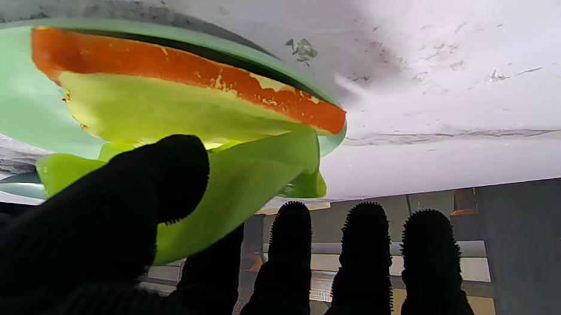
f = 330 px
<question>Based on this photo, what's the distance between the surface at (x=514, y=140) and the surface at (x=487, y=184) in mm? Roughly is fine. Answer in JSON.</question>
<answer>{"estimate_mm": 160}</answer>
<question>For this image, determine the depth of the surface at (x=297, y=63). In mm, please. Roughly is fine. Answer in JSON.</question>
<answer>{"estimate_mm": 139}</answer>
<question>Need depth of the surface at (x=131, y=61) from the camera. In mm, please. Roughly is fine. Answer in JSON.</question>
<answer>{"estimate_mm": 93}</answer>
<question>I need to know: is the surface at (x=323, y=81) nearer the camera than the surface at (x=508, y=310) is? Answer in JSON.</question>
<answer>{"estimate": true}</answer>
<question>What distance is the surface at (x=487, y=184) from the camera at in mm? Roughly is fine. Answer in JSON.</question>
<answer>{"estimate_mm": 362}</answer>
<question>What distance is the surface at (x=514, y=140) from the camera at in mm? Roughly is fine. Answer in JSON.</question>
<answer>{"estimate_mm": 223}</answer>
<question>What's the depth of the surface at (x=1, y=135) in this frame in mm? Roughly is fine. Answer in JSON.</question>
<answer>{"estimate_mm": 251}</answer>
